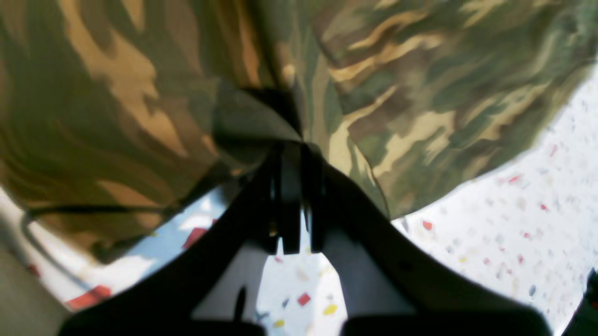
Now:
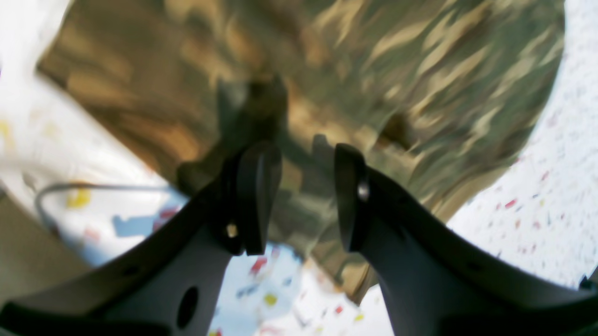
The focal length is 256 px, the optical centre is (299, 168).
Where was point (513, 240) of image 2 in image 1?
[518, 223]
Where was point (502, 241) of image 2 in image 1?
[506, 223]
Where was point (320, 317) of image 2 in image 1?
[282, 308]
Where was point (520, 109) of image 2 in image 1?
[530, 64]
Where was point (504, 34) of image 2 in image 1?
out of view
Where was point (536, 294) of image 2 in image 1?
on the gripper
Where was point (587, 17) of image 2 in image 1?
out of view
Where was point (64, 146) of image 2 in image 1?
out of view
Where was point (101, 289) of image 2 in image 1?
on the gripper
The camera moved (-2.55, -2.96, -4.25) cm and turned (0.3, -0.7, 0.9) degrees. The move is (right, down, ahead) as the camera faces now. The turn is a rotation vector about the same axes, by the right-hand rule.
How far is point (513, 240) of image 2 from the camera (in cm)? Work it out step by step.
Same point in image 1: (518, 223)
Lens distortion: small
Without the rotation = (518, 223) rotated by (-0.3, 0.7, -0.9) degrees = (525, 221)
Disparity in y = 221 - 240 = -19 px
Pixels from centre = 221 - 168 = 53 px
Depth = (focal length * move down - pixels from centre * move ahead) / disparity = (256 * (-2.96) - 53 * (-4.25)) / (-19) = (-757.76 - (-225.25)) / (-19) = -532.51 / (-19) = 28.0 cm
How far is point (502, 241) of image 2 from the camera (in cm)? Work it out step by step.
Same point in image 1: (506, 223)
Lens distortion: small
Without the rotation = (506, 223) rotated by (-0.3, 0.7, -0.9) degrees = (512, 222)
Disparity in y = 222 - 241 = -19 px
Pixels from centre = 222 - 168 = 54 px
Depth = (focal length * move down - pixels from centre * move ahead) / disparity = (256 * (-2.96) - 54 * (-4.25)) / (-19) = (-757.76 - (-229.5)) / (-19) = -528.26 / (-19) = 27.8 cm
